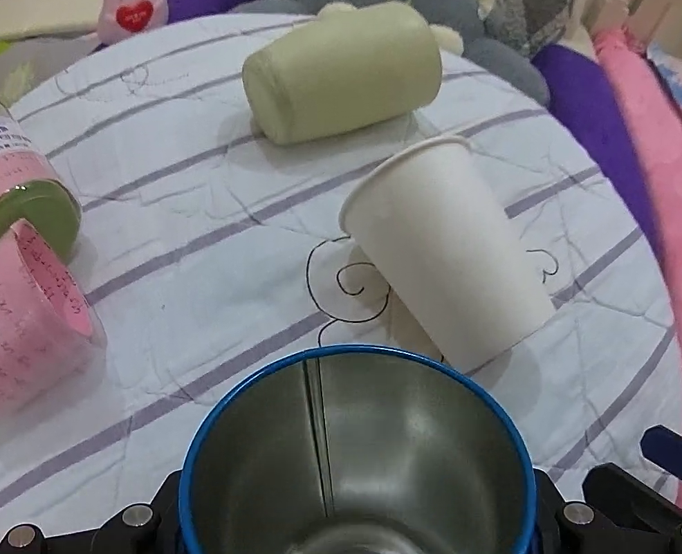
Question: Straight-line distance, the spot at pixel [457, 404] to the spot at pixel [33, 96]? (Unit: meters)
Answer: ~0.383 meters

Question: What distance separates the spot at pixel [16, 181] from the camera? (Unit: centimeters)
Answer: ~15.0 centimeters

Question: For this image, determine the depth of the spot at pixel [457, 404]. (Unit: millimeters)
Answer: ~109 millimeters

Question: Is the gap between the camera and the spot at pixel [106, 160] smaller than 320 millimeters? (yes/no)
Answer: yes

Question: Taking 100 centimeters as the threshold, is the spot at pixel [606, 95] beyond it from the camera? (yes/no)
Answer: no

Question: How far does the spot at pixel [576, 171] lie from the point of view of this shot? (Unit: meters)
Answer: ~0.279 meters

